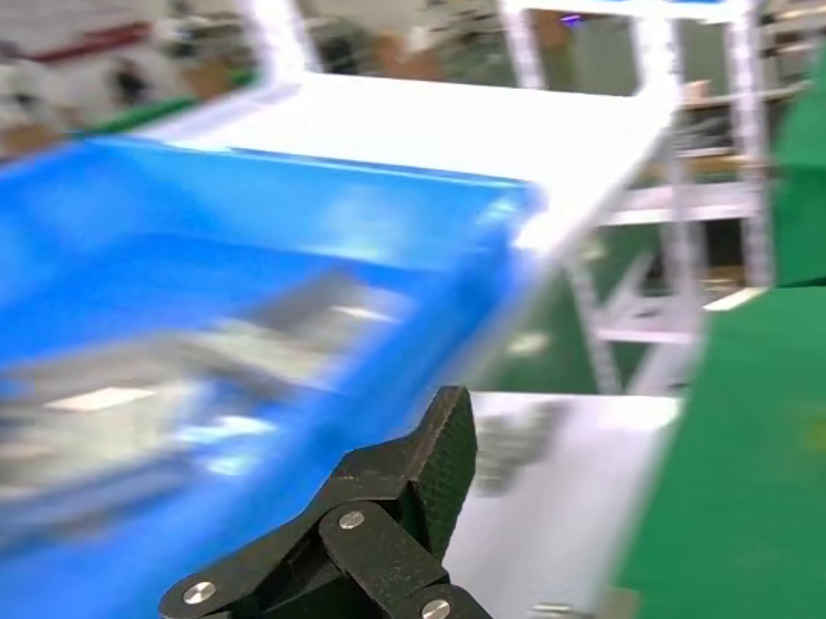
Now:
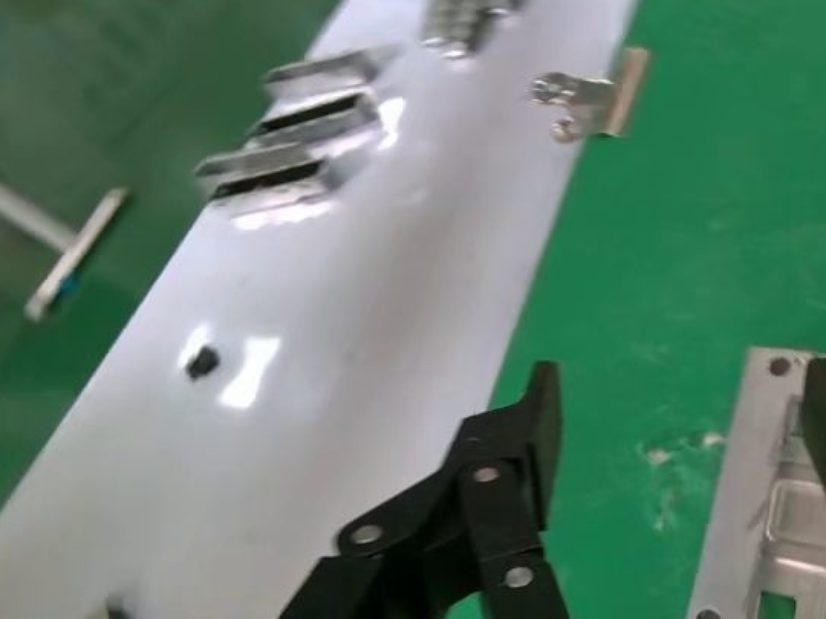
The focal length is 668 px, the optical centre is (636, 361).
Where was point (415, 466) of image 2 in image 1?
out of view
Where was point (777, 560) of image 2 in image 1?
out of view
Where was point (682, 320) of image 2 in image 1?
out of view
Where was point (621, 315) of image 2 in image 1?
out of view
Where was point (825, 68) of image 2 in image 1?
out of view
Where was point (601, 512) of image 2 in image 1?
out of view
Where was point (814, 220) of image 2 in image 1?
out of view
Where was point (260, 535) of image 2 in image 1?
out of view
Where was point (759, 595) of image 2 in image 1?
out of view
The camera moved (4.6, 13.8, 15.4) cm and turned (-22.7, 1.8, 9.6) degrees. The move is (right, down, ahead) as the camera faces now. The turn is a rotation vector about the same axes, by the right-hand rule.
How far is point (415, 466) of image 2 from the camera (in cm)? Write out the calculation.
In image 1: out of view, so can't triangulate
Depth ≈ 40.8 cm
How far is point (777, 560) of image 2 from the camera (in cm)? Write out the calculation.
In image 1: out of view, so can't triangulate
Depth ≈ 22.9 cm
